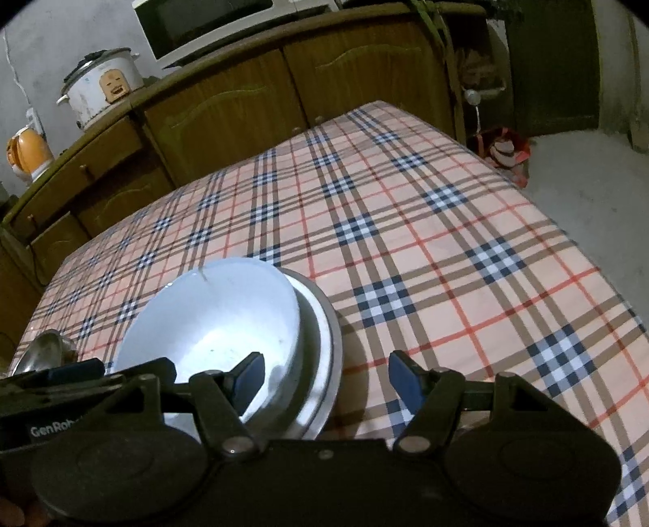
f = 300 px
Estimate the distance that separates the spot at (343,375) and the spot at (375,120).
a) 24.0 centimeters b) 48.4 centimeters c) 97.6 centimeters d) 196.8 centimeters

b)

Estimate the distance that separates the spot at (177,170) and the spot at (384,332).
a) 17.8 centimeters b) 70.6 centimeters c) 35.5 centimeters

b)

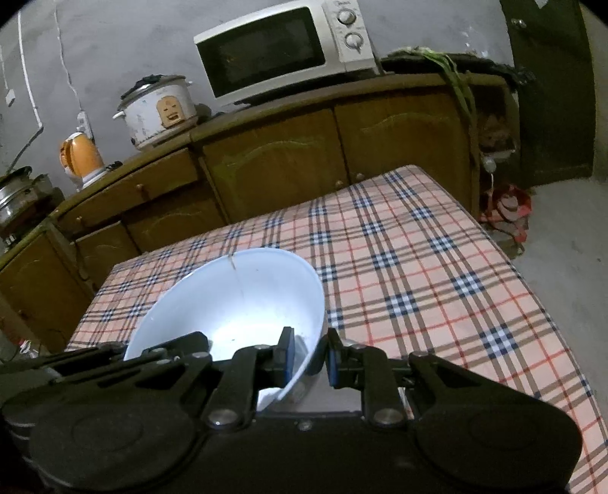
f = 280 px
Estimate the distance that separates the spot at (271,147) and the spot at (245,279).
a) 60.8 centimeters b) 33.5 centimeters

a)

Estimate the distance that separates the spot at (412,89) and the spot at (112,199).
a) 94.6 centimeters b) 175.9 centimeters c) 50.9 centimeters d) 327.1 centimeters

a)

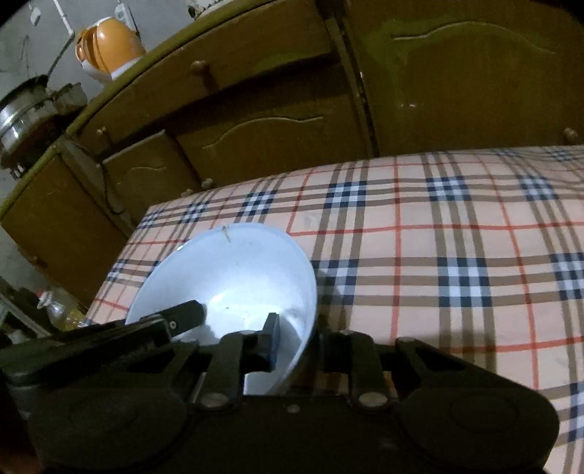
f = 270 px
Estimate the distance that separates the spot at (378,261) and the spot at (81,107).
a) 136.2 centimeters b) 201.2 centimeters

a)

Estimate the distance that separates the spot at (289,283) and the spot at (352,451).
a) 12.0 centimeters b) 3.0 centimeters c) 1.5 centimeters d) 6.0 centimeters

a)

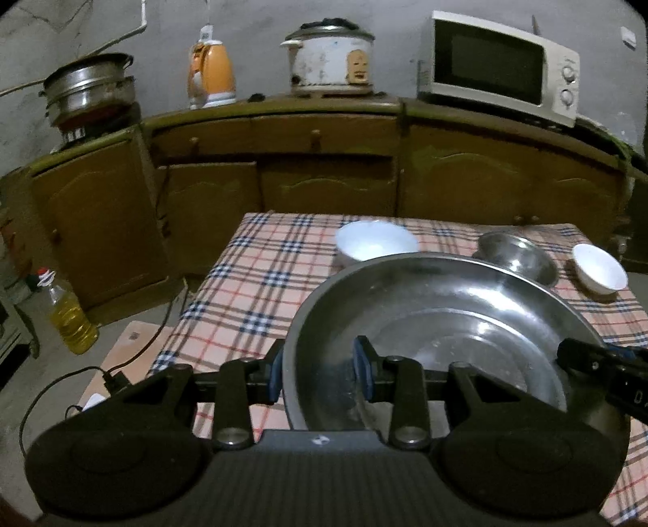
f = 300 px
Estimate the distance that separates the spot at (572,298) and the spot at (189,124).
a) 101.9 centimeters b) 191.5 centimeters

a)

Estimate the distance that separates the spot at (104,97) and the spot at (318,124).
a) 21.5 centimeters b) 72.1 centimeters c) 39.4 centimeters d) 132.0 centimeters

b)

